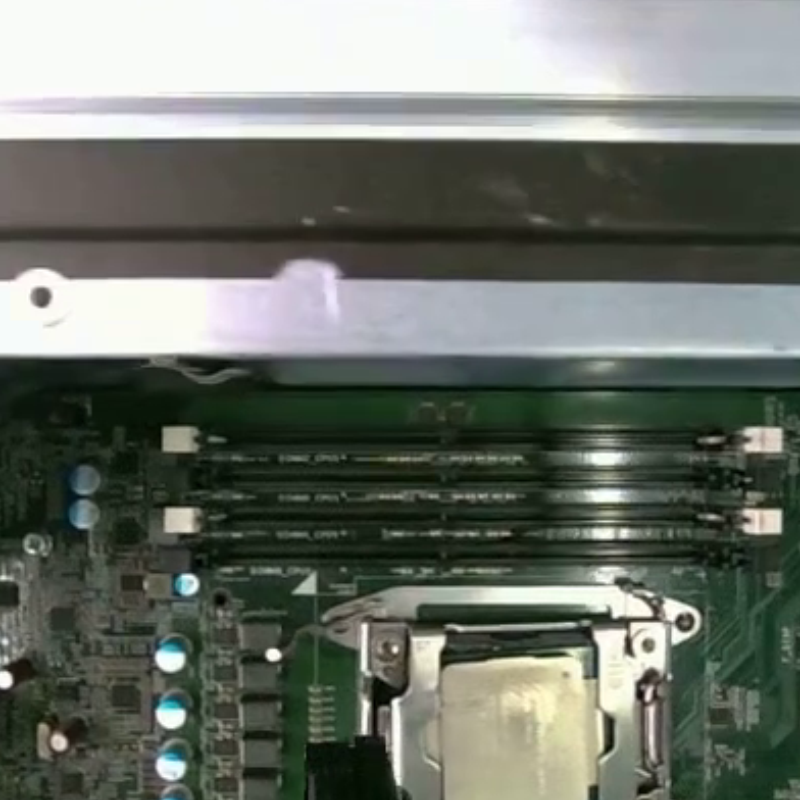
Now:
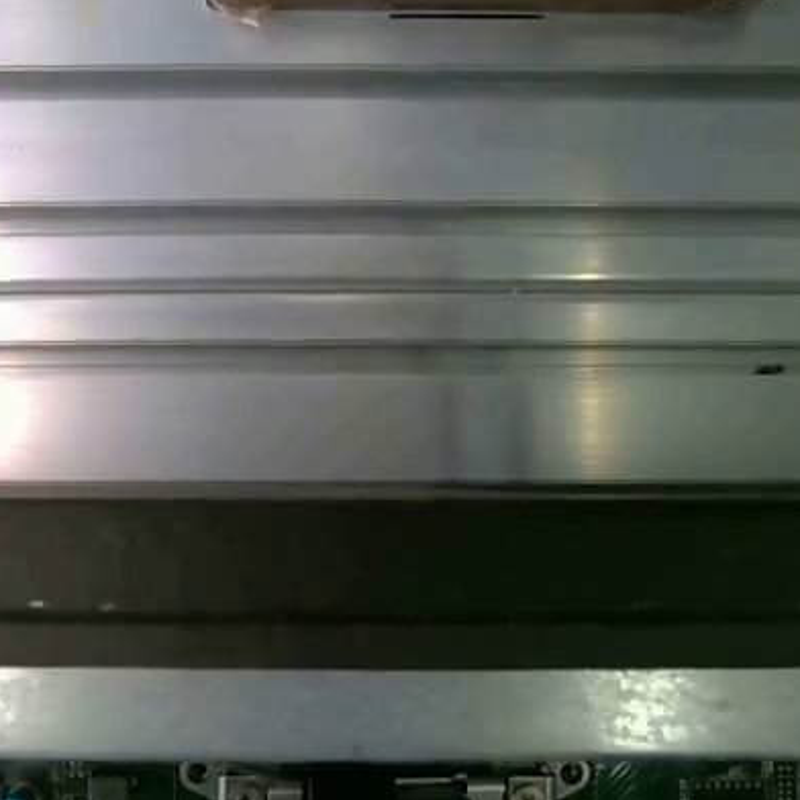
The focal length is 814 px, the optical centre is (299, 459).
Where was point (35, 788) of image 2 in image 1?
[187, 638]
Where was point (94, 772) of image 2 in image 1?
[244, 622]
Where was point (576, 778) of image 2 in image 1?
[688, 627]
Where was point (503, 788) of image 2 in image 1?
[624, 633]
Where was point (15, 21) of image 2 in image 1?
out of view
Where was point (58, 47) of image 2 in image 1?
out of view
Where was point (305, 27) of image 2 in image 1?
out of view
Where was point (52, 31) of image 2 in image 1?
out of view
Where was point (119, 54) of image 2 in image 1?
out of view
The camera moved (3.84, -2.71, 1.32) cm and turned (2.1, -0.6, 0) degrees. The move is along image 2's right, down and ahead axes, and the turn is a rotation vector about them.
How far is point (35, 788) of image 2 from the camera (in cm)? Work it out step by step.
Match in image 1: (187, 638)
Lens distortion: small
Without the rotation = (187, 638) rotated by (-2.1, 0.6, 0) degrees = (195, 669)
Parallax in x = 195 - 35 = 160 px
Pixels from centre = 195 - 299 = -104 px
Depth = (focal length * move right - pixels from centre * move ahead) / parallax = (814 * 3.84 - (-104) * 1.32) / 160 = (3125.76 - (-137.28)) / 160 = 3263.04 / 160 = 20.4 cm
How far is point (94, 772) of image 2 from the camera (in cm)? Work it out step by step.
Match in image 1: (244, 622)
Lens distortion: small
Without the rotation = (244, 622) rotated by (-2.1, 0.6, 0) degrees = (252, 653)
Parallax in x = 252 - 94 = 158 px
Pixels from centre = 252 - 299 = -47 px
Depth = (focal length * move right - pixels from centre * move ahead) / parallax = (814 * 3.84 - (-47) * 1.32) / 158 = (3125.76 - (-62.04)) / 158 = 3187.8 / 158 = 20.2 cm
